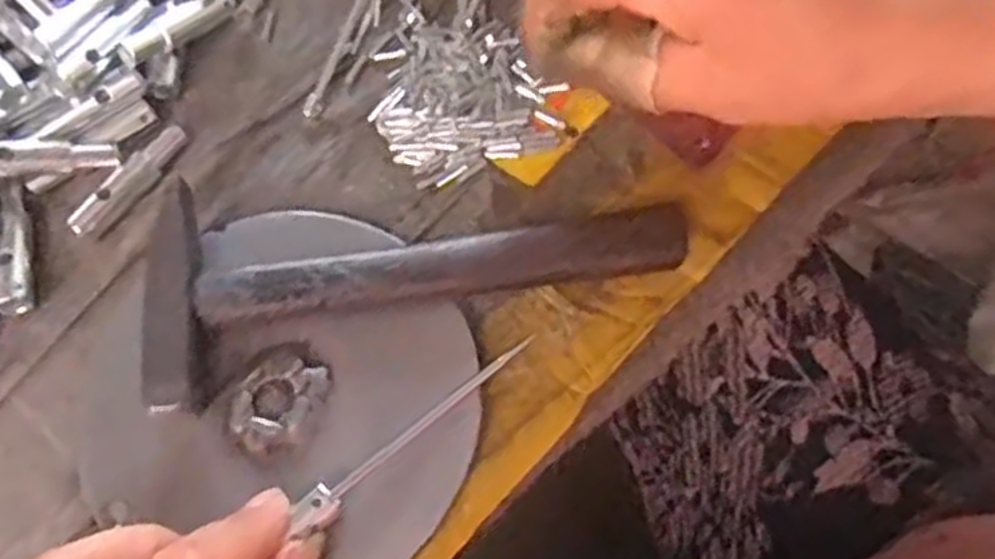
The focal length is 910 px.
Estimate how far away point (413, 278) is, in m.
0.29
